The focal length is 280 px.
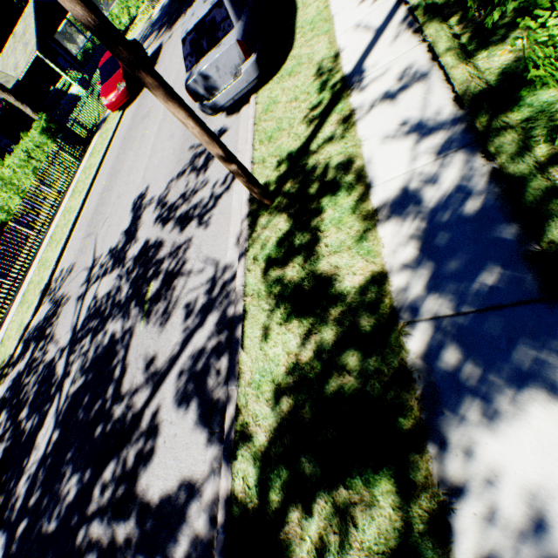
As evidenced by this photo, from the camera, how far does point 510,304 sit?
87.1 inches

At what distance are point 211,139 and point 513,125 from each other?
3277mm

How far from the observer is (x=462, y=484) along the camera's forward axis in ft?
6.43

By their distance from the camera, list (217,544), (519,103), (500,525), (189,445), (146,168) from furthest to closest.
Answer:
(146,168) → (189,445) → (519,103) → (217,544) → (500,525)

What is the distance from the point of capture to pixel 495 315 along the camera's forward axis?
2240mm

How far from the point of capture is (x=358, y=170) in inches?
144

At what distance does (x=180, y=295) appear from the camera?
5008 mm

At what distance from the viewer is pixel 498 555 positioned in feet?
5.72

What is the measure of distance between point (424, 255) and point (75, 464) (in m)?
6.22

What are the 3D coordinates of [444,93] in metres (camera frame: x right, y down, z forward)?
(2.02, -2.26, 3.40)

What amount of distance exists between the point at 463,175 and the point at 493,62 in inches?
67.2

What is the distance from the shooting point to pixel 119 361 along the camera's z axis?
521 centimetres

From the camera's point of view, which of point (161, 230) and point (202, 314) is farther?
point (161, 230)

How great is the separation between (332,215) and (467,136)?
1634 mm

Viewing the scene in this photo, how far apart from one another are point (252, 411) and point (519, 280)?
2.81m

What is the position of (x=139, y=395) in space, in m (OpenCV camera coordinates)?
(-2.24, 1.88, 4.50)

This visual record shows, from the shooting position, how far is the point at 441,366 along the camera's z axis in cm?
230

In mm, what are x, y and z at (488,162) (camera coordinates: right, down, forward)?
(2077, -1153, 2764)

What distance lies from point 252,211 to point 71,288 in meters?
6.97

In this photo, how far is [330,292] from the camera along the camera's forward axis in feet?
10.4

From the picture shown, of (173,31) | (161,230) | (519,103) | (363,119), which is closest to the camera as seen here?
(519,103)

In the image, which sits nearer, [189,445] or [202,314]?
[189,445]

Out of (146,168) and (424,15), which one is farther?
(146,168)
